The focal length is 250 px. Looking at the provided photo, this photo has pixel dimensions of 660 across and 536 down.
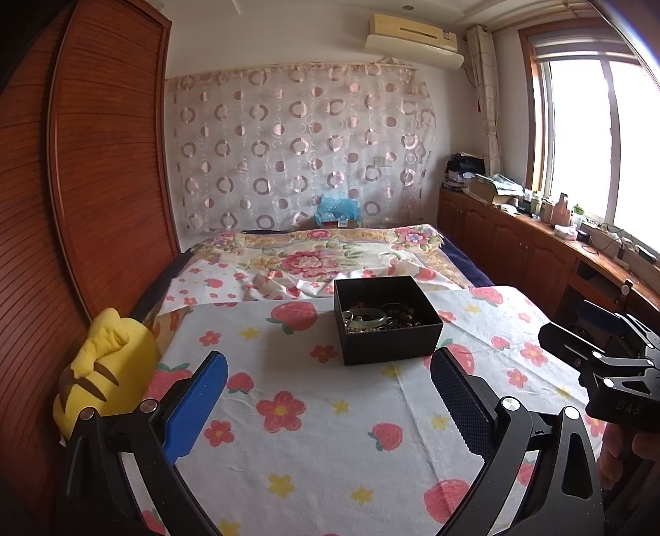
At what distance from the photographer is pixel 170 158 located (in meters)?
1.69

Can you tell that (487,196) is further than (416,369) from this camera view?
Yes

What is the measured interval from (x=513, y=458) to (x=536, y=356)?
0.38 metres

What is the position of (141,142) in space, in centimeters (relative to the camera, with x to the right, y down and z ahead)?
(-82.4, -60.3, 75.6)

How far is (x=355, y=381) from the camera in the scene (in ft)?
0.95

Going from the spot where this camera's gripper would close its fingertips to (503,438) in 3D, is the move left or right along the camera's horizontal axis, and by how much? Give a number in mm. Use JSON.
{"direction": "right", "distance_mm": 47}

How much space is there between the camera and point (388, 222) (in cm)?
220.7

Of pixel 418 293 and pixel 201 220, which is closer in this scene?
pixel 418 293

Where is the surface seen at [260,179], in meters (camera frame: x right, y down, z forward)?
(-0.574, -0.835, 1.927)

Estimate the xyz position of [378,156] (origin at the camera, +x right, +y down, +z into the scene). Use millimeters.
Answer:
(409, -1047, 1935)

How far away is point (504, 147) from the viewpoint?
5.143 ft

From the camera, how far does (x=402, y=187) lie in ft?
6.76

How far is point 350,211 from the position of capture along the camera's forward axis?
2082 millimetres

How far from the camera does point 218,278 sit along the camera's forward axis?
3.239ft

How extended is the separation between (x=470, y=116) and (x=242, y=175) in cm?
218.4

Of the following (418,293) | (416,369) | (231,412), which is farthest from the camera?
(418,293)

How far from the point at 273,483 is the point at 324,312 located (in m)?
0.28

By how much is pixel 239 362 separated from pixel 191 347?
0.288 feet

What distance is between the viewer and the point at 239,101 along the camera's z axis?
157.6 cm

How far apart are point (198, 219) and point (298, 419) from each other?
220.1cm

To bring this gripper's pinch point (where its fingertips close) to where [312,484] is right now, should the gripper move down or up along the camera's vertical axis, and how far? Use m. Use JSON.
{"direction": "down", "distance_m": 0.153}

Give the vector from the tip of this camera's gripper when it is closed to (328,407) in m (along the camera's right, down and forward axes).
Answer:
(-0.001, 0.106, 0.127)

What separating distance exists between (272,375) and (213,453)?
128 millimetres

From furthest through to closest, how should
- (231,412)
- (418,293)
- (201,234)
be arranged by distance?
(201,234), (418,293), (231,412)

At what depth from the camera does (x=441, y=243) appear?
134.9 centimetres

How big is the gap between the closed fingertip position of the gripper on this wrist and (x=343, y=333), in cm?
17.5

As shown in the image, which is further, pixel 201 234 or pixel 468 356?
pixel 201 234
